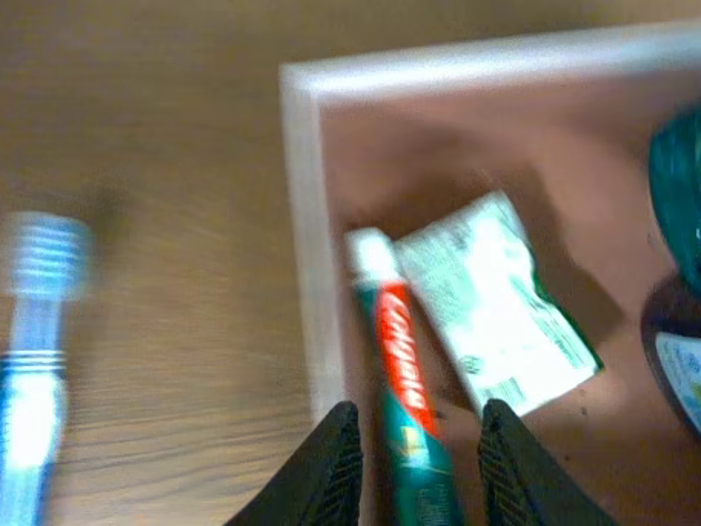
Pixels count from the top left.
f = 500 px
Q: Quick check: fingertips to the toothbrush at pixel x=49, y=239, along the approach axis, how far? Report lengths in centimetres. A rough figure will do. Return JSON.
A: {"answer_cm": 14}
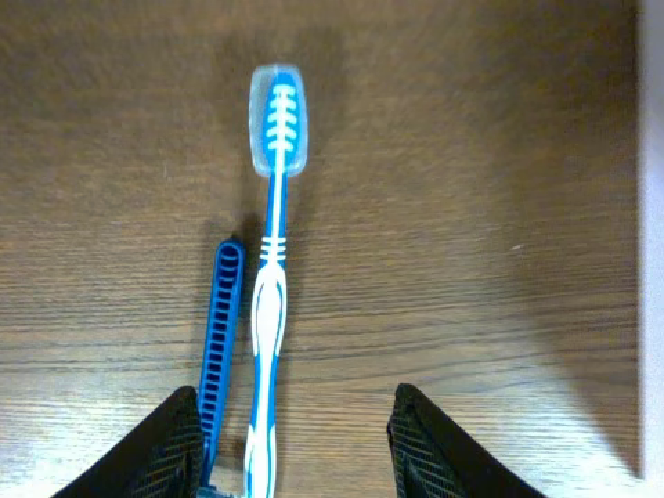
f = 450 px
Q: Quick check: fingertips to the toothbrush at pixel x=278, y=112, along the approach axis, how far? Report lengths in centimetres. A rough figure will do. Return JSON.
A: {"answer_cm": 9}
